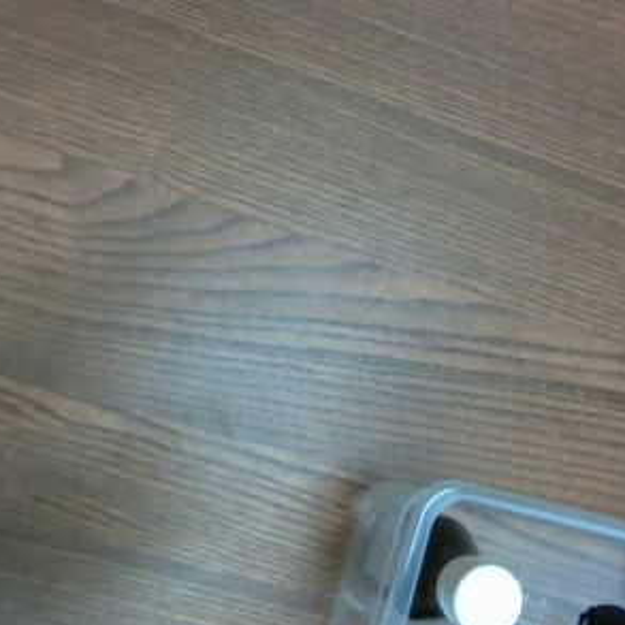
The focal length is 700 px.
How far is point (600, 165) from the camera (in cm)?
42.3
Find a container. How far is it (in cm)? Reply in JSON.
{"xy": [587, 562], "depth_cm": 41.8}
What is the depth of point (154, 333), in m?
0.375
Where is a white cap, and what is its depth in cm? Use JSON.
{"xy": [478, 587], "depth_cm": 28.1}
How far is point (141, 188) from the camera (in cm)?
37.5
